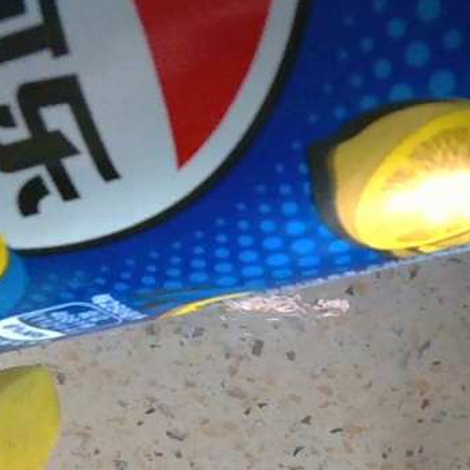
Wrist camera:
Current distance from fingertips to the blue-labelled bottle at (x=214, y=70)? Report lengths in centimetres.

Roughly 6.9 cm.

